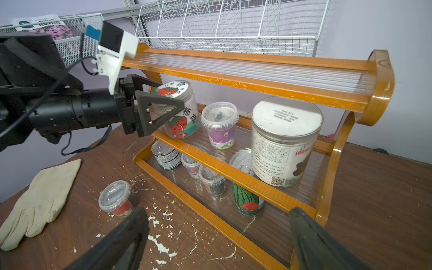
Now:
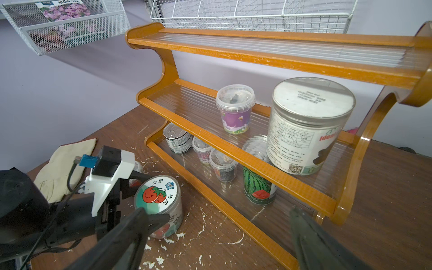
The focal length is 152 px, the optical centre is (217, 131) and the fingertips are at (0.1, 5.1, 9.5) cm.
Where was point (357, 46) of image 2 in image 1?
[322, 69]
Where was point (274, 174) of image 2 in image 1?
[259, 187]
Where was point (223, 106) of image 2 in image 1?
[208, 124]
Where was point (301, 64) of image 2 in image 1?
[273, 89]
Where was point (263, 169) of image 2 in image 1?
[249, 183]
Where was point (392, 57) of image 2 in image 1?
[349, 81]
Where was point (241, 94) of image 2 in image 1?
[225, 111]
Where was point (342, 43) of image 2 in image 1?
[309, 66]
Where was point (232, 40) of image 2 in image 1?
[214, 61]
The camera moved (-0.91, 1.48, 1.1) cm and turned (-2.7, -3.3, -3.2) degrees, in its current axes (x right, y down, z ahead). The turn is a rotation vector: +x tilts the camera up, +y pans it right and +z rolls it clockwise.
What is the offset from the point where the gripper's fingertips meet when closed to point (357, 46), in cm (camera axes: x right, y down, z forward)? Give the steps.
In image 1: (322, 69)
Lens distortion: small
With the camera's turn undone = (322, 69) rotated by (2.7, 3.3, 3.2) degrees = (342, 64)
Shift in y = 64 - 46 = 18 px
Pixels from centre = 64 - 131 = -67 px
Depth = (focal length · move down - pixels from centre · move ahead) / shift = (152 · 1.48 - (-67) · 1.1) / 18 = (224.96 - (-73.7)) / 18 = 298.66 / 18 = 16.6 cm
Right of the camera ≈ 15.4 cm
Down from the camera ≈ -8.6 cm
From the fingertips = (right, down, depth) - fingertips = (15.4, -8.6, 16.6) - (0.1, 5.1, 9.5) = (15.3, -13.7, 7.1) cm
Between the fingers? no
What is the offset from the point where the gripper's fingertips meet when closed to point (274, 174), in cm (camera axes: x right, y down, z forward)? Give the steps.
In image 1: (259, 187)
Lens distortion: small
With the camera's turn undone = (259, 187) rotated by (2.7, 3.3, 3.2) degrees = (265, 182)
Shift in x = 265 - 274 = -9 px, too small to triangulate
Estimated depth ≈ 21.6 cm
Right of the camera ≈ 8.2 cm
Down from the camera ≈ 5.8 cm
From the fingertips = (right, down, depth) - fingertips = (8.2, 5.8, 21.6) - (0.1, 5.1, 9.5) = (8.1, 0.7, 12.1) cm
Between the fingers? no
